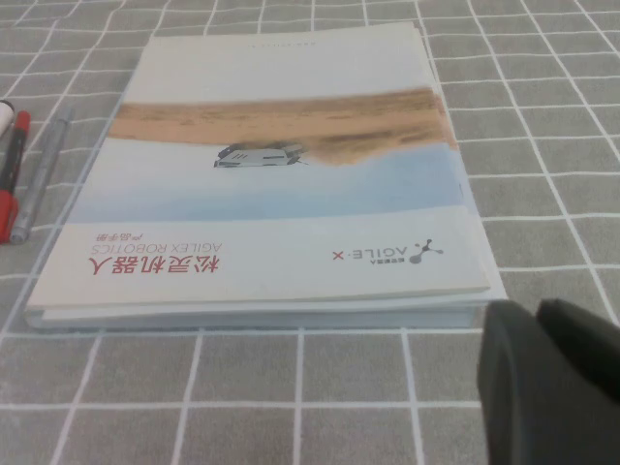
Of the two, point column 138, row 185 and point column 419, row 63, the one nearest the camera is point column 138, row 185.
Point column 413, row 130 sits three hundred sixty-five millimetres from the camera.
Of point column 610, row 126 and point column 111, row 89, the camera is closer to point column 610, row 126.
Point column 248, row 224 lies at roughly three hundred seven millimetres from the camera.
Measured from the camera, point column 322, row 25 is five hundred thirty-seven millimetres away.
A straight line from point column 419, row 63 to point column 248, row 224 would be two hundred eight millimetres long.
